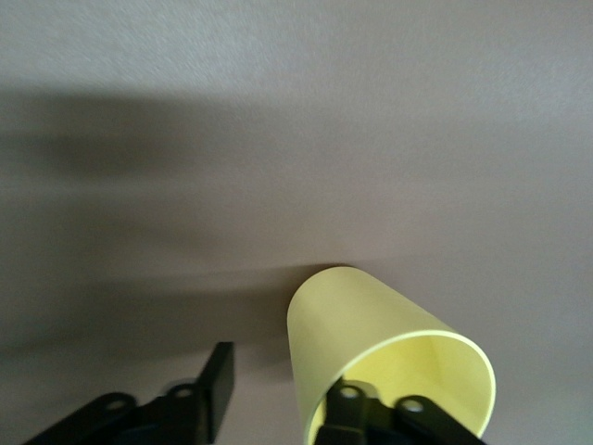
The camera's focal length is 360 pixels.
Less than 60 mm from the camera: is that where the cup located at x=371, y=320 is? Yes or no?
no
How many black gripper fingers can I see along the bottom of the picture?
There are two black gripper fingers.
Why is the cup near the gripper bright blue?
It's not blue, it's pale yellow.
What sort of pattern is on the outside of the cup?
None, it's plain.
